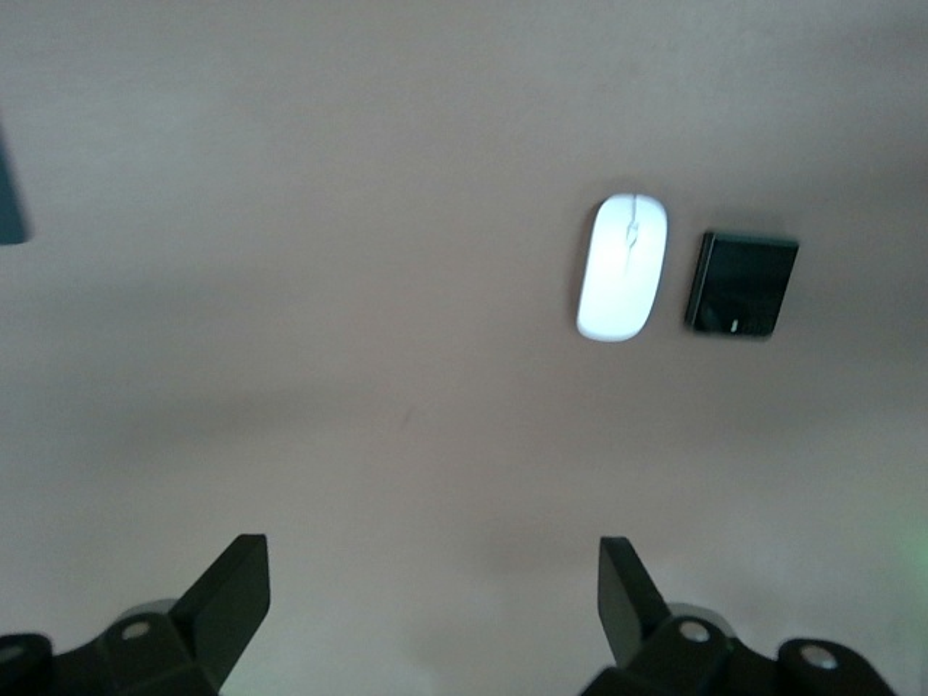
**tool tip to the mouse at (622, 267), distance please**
Right now, the mouse at (622, 267) is 31.9 centimetres from the gripper tips.

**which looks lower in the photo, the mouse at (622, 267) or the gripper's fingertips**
In the photo, the gripper's fingertips appear lower than the mouse at (622, 267).

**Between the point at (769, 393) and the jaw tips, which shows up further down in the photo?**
The jaw tips are further down in the photo.

